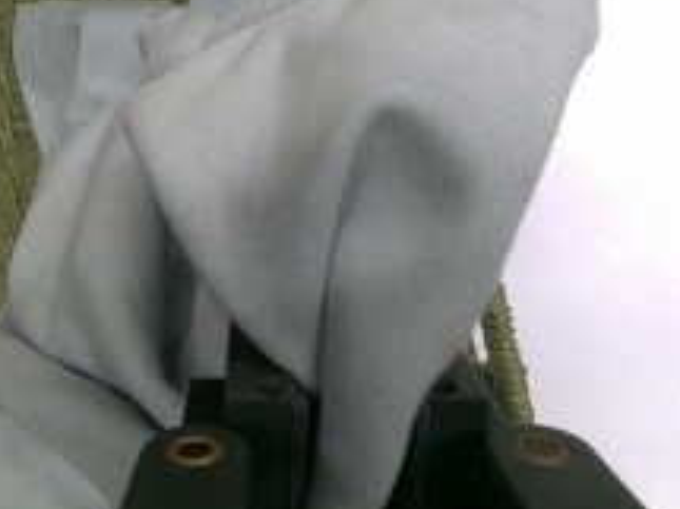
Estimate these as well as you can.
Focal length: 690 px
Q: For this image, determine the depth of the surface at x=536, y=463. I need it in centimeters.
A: 7.4 cm
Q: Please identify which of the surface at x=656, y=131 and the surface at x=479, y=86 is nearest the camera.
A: the surface at x=479, y=86
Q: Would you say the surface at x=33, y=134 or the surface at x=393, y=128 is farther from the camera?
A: the surface at x=33, y=134
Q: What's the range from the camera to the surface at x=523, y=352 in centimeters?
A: 32.4 cm
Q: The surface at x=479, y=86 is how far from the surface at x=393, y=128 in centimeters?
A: 1.1 cm
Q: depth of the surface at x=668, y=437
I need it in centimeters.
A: 33.0 cm
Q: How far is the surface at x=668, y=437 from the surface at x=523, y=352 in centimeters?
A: 7.8 cm
